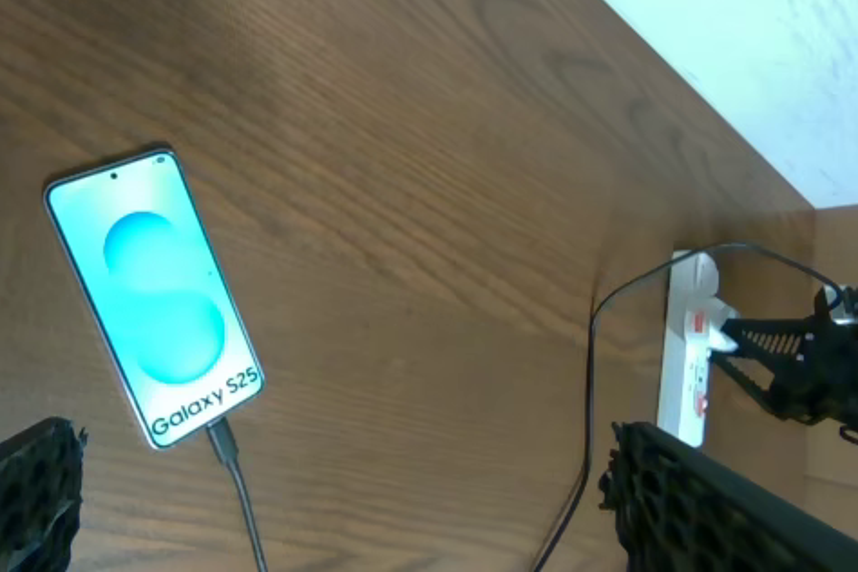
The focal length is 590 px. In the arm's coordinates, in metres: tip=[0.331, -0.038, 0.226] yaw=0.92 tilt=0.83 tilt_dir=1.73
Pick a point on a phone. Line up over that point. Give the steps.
Phone: at (120, 207)
Going straight down, the gripper lands at: (51, 357)
Gap right in the image ≈ 0.025 m
Gap up in the image ≈ 0.074 m
Image right, in the arm's axes = (cos(yaw), sin(yaw)) = (cos(0.92), sin(0.92)) = (0.606, 0.796)
Image up, in the arm's axes = (-sin(yaw), cos(yaw)) = (-0.796, 0.606)
Move = gap right · image right + gap up · image up = 0.025 · (0.606, 0.796) + 0.074 · (-0.796, 0.606) = (-0.044, 0.065) m
New position = tip + move = (0.331, -0.038) + (-0.044, 0.065) = (0.287, 0.027) m
Distance to move = √((-0.044)² + 0.065²) = 0.078 m
Lined up before the move (within 0.02 m)? 0.078 ≥ 0.02, so no
